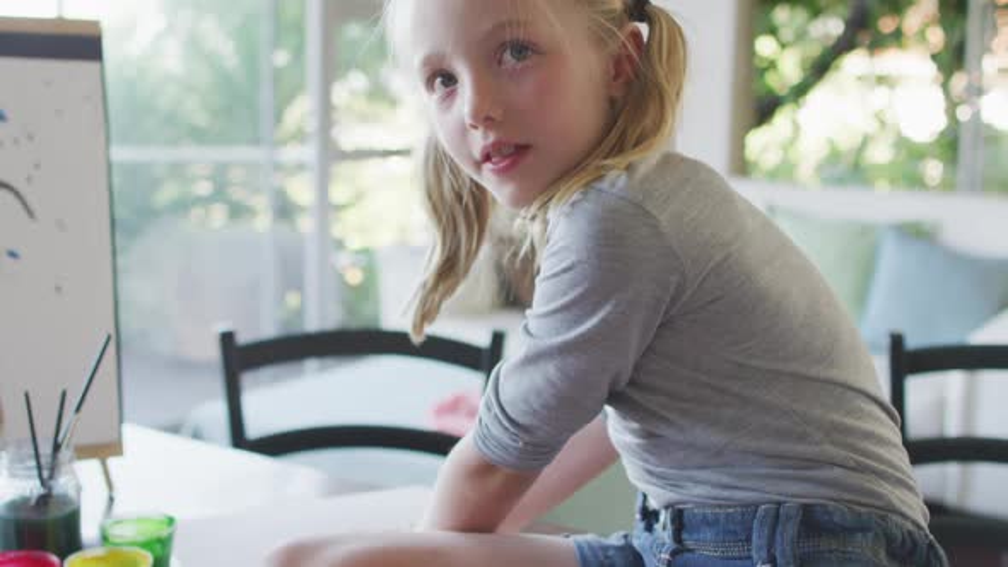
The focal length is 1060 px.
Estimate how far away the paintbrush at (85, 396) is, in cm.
90.7
